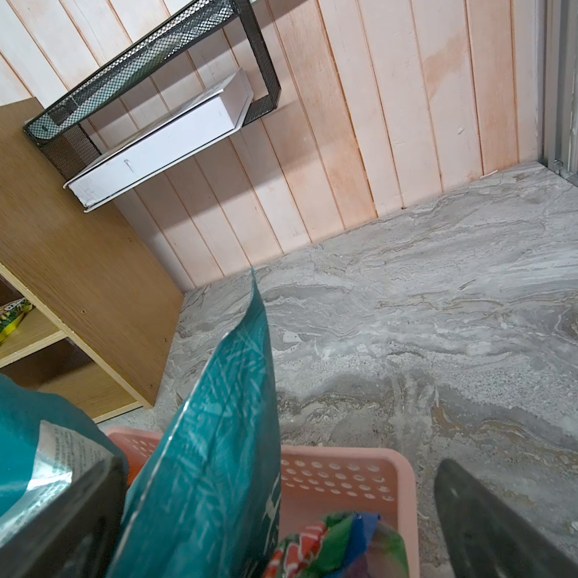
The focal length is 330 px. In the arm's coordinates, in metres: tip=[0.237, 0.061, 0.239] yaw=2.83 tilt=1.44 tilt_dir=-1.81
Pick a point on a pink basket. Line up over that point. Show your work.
Pink basket: pixel (332, 479)
Where the gripper would land: (361, 567)
Offset right in the picture ≈ -0.043 m
Offset up in the picture ≈ 0.091 m
Picture right, in the arm's axes = (cos(yaw), sin(yaw)) = (cos(2.83), sin(2.83)) = (-0.952, 0.307)
Picture up, in the arm's axes = (-sin(yaw), cos(yaw)) = (-0.307, -0.952)
Move = offset right × picture right + offset up × picture up = -0.043 × (-0.952, 0.307) + 0.091 × (-0.307, -0.952) = (0.013, -0.100) m
New position = tip + move = (0.237, 0.061) + (0.013, -0.100) = (0.250, -0.039) m
Length of the move = √(0.013² + (-0.100)²) = 0.101 m
Lined up before moving (within 0.02 m)? 0.101 ≥ 0.02, so no
